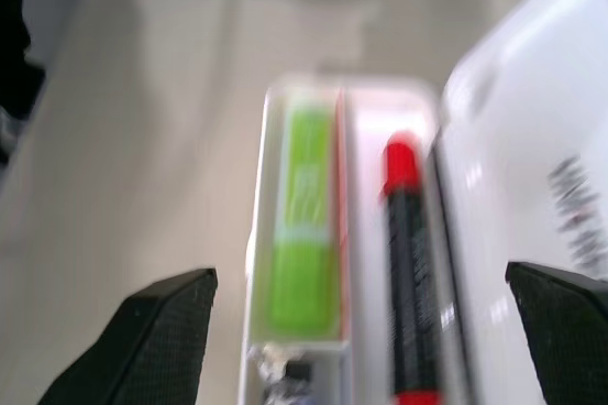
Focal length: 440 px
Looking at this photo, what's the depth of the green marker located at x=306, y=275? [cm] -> 16.7 cm
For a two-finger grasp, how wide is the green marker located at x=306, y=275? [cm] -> 2.2 cm
